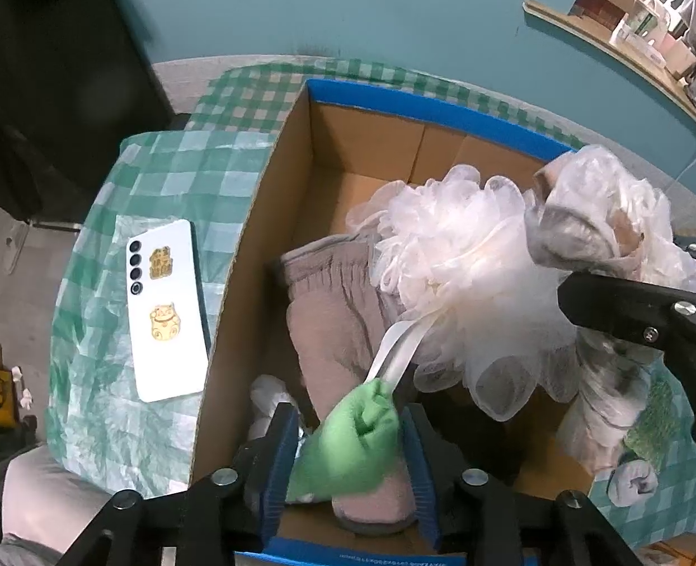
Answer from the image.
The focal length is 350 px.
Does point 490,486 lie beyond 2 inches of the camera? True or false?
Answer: True
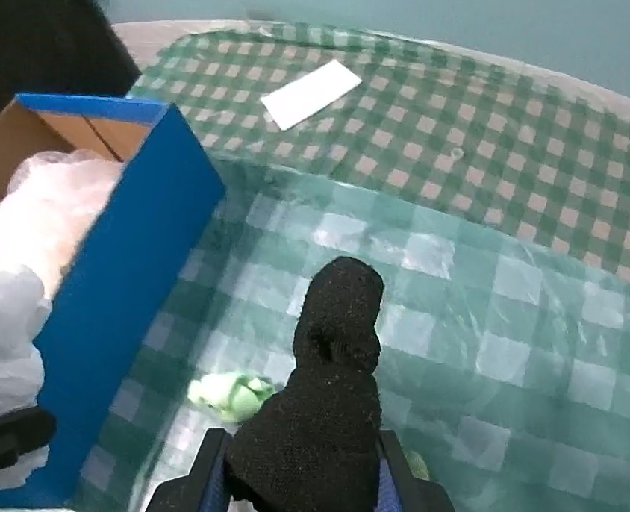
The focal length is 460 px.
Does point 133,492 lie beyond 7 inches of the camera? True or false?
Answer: True
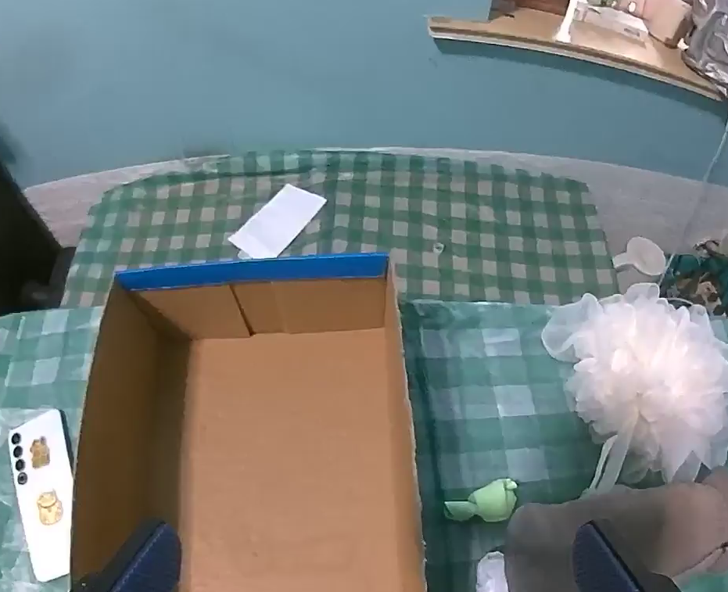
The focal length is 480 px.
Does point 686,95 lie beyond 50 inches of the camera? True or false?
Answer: False
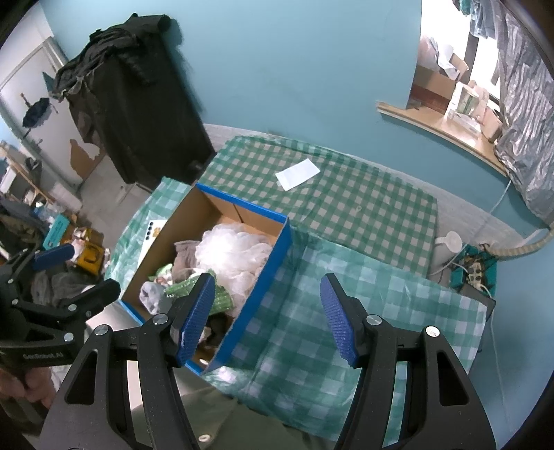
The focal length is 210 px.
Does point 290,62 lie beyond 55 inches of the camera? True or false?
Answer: False
